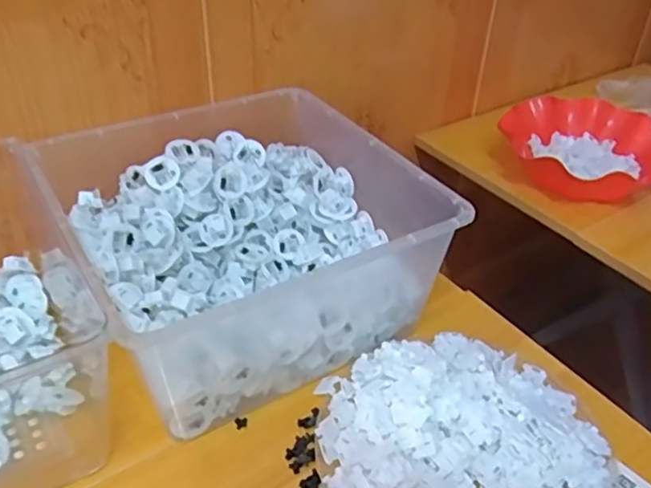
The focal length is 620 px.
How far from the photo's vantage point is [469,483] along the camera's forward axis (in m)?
0.457

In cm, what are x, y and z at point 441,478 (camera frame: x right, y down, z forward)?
(8.6, 17.3, 45.8)

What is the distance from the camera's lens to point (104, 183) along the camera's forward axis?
1.974ft

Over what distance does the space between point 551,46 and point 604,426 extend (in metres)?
0.621

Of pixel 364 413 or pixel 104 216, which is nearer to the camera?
pixel 364 413

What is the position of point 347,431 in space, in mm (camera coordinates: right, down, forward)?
(17, 145, 482)

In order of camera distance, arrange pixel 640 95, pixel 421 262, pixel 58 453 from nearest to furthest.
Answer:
pixel 58 453, pixel 421 262, pixel 640 95

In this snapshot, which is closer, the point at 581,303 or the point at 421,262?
the point at 421,262

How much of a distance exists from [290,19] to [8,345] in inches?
16.49

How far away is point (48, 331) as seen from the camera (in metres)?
0.545

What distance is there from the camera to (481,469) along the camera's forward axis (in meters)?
0.458

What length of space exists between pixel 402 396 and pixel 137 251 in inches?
10.13

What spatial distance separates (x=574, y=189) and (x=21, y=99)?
0.585 m

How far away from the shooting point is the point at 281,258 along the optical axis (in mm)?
615

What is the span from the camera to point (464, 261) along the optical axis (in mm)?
1098

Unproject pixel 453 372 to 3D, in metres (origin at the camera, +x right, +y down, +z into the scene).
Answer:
(0.106, 0.106, 0.515)

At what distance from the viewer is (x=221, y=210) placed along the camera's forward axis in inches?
23.67

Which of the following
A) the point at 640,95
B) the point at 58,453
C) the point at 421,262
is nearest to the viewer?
the point at 58,453

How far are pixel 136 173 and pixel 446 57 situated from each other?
448 millimetres

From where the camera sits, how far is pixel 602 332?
38.48 inches

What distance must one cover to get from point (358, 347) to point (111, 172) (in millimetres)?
288

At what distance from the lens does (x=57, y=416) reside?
0.475 m

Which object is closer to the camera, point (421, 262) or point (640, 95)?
point (421, 262)
